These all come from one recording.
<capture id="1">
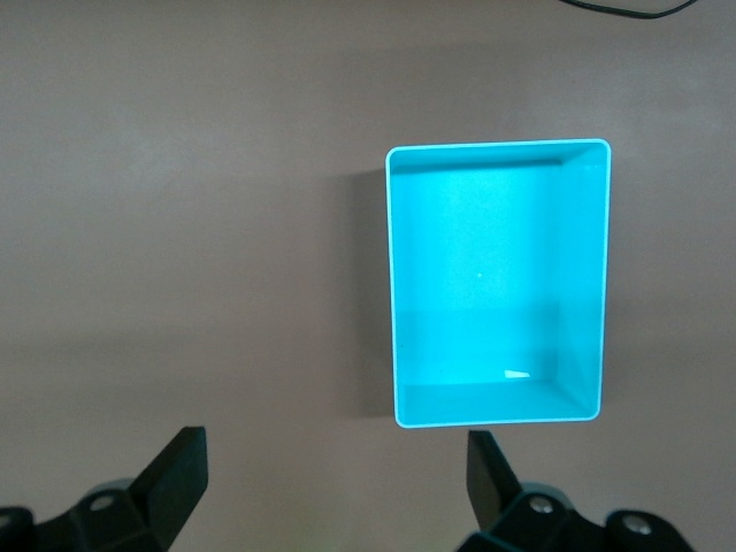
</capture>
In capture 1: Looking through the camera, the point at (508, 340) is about 23 inches away.
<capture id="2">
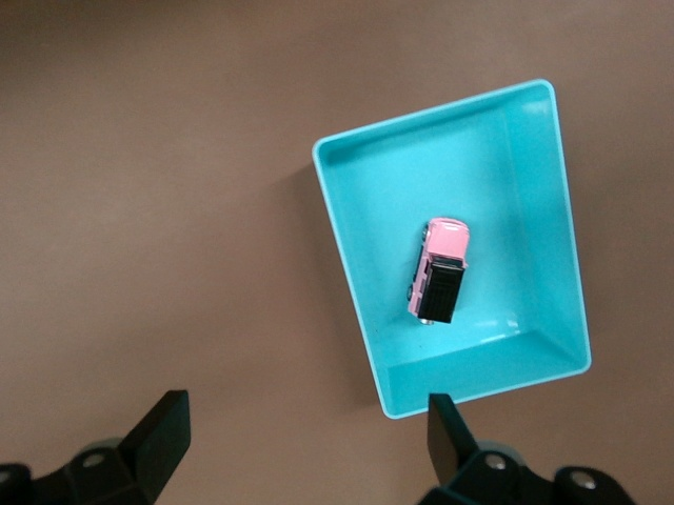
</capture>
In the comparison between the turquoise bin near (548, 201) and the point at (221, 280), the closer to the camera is the turquoise bin near (548, 201).
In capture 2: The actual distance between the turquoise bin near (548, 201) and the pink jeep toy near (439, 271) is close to 5 inches.
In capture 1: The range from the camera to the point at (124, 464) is 25 inches.
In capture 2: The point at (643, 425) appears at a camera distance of 22 inches.
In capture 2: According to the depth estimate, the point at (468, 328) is 21 inches from the camera.
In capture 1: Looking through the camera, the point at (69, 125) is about 22 inches away.
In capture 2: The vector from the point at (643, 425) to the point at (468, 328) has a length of 11 inches.
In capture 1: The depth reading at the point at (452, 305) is 23 inches.
